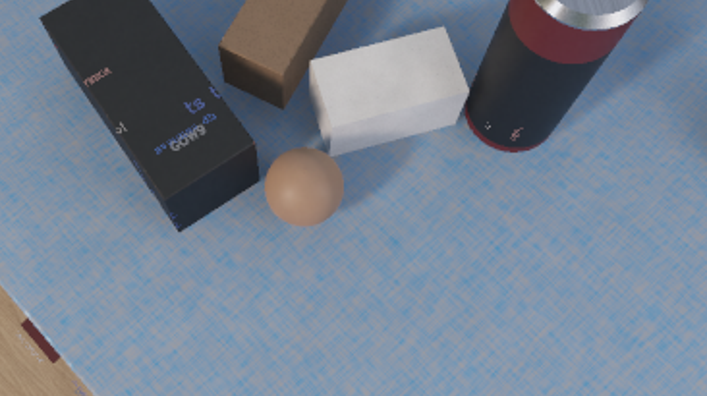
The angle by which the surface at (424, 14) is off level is 0 deg.
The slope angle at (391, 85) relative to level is 0 deg.
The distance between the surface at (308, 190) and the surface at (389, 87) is 7.4 cm.
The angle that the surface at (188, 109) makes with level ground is 0 deg.
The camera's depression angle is 69 deg.
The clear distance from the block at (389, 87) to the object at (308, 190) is 0.9 cm.
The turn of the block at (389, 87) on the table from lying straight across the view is 17 deg.
